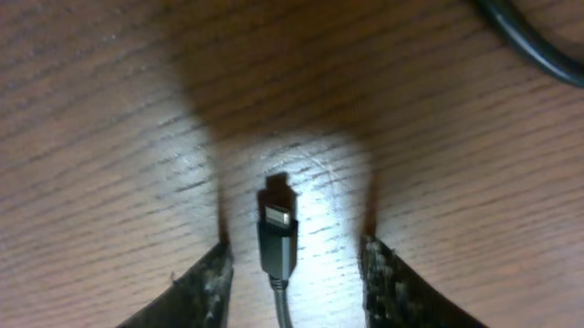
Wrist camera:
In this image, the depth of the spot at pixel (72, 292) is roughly 10.8 centimeters.
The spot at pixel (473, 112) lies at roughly 7.0 centimeters from the camera.
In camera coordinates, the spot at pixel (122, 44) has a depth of 6.1 centimeters.
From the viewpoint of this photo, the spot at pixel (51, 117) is 7.0 centimeters away.
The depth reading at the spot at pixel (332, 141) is 7.4 centimeters.
